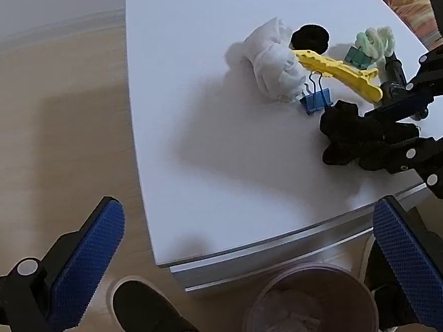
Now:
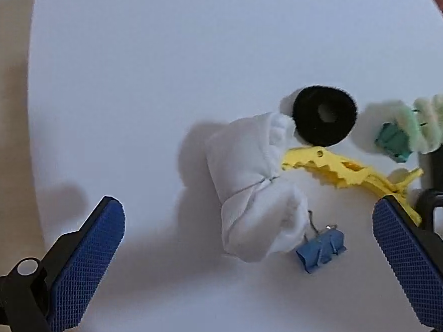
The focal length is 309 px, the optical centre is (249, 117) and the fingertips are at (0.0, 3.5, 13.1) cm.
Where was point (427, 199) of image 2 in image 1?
[386, 86]
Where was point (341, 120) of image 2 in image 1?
[320, 41]
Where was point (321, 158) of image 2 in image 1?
[309, 54]
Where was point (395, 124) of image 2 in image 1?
[356, 46]
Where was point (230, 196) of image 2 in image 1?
[257, 54]
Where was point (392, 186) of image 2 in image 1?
[358, 72]
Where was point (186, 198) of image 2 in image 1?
[229, 72]
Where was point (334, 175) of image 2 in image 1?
[318, 62]
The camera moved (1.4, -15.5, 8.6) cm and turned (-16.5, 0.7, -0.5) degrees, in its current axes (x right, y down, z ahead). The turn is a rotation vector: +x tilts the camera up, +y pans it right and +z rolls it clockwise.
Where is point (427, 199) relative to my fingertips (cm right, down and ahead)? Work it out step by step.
Same point in image 1: (386, 86)
Lens distortion: too large to triangulate
Depth by eye ≈ 16.4 cm
Right of the camera ≈ 11.0 cm
Down from the camera ≈ 5.1 cm
Offset = (right, down, depth) - fingertips = (11.0, 5.1, 16.4) - (0.0, 3.5, 13.1) = (11.0, 1.6, 3.3) cm
Between the fingers? no
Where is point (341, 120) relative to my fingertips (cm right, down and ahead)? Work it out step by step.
Same point in image 1: (320, 41)
Lens distortion: small
Without the rotation = (320, 41) rotated by (16.5, -0.7, 0.5) degrees = (326, -63)
Shift in y = -63 - 120 = -183 px
Pixels from centre = -63 - 117 = -180 px
Depth = (focal length · move down - pixels from centre · move ahead) / shift = (309 · (-15.5) - (-180) · 8.6) / (-183) = (-4789.5 - (-1548)) / (-183) = -3241.5 / (-183) = 17.7 cm
Right of the camera = (x - centre x) · depth / focal length = (341 - 249) · 17.7 / 309 = 5.3 cm
Down from the camera = (y - centre y) · depth / focal length = (120 - 117) · 17.7 / 309 = 0.2 cm
Offset = (right, down, depth) - fingertips = (5.3, 0.2, 17.7) - (0.0, 3.5, 13.1) = (5.3, -3.3, 4.6) cm
Between the fingers? no
